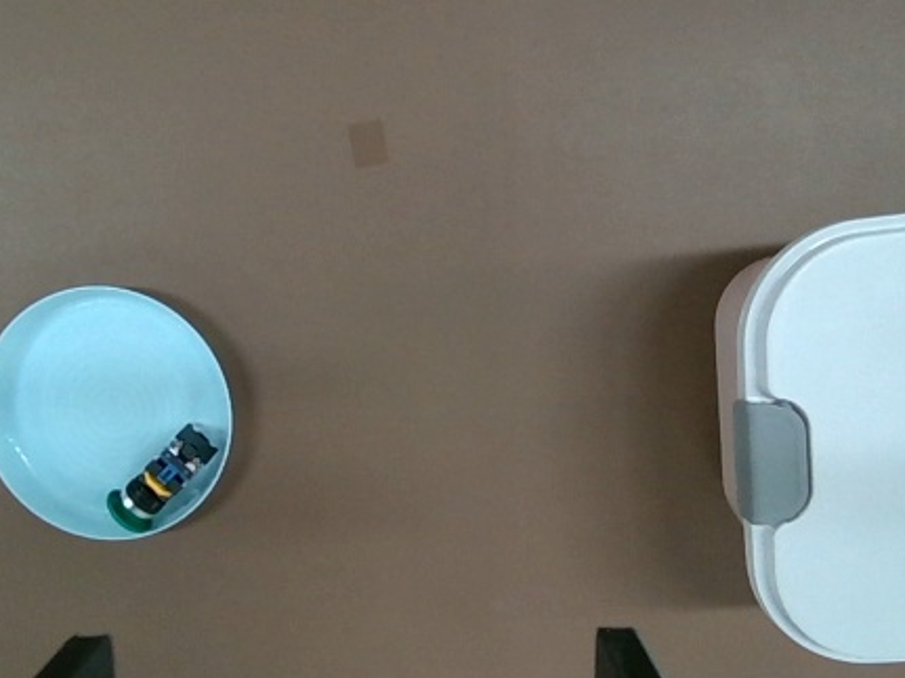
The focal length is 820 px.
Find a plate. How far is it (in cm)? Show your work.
Pixel: (99, 372)
Edge pixels: (106, 286), (106, 538)
Span in the image = 538 - 286 = 252 px
Real span ≈ 18.3 cm
Depth = focal length * real span / span in the image = 820 * 18.3 / 252 = 59.5 cm
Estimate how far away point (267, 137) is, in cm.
56.4
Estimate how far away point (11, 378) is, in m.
0.591
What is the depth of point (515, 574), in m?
0.593
